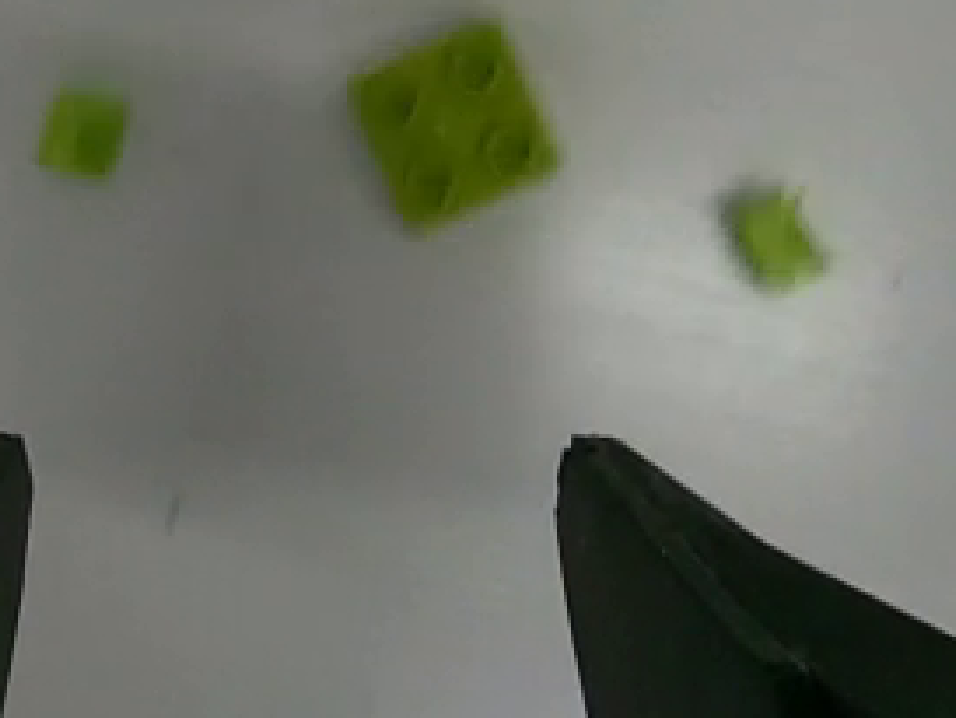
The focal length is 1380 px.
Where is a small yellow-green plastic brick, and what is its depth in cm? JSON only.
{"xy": [449, 117], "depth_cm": 25.4}
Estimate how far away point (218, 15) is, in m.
0.27
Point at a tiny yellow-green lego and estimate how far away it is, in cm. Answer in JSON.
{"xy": [775, 250], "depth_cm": 26.5}
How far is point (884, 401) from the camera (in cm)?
27.4
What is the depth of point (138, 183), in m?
0.28
